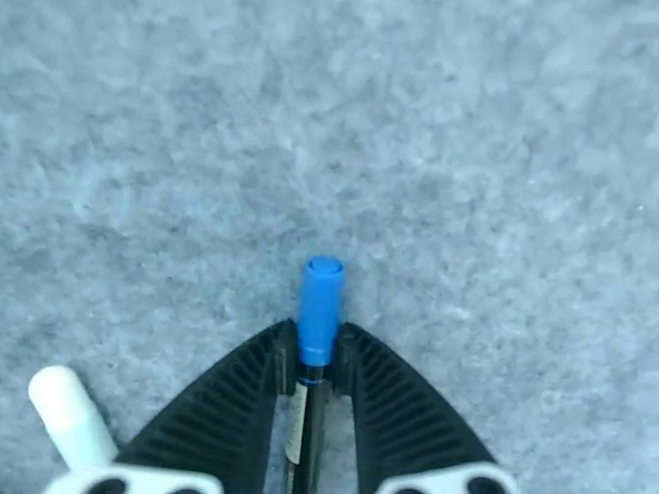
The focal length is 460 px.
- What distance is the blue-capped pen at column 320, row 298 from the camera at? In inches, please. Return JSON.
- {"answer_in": 4.2}
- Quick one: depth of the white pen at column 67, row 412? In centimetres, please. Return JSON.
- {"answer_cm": 12.0}
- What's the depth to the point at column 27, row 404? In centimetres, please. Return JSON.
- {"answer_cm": 12.9}
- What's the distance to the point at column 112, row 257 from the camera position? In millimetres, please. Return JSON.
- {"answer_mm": 108}
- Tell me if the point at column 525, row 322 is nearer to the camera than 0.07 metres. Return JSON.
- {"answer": false}
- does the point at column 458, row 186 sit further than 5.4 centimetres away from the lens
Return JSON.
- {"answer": true}
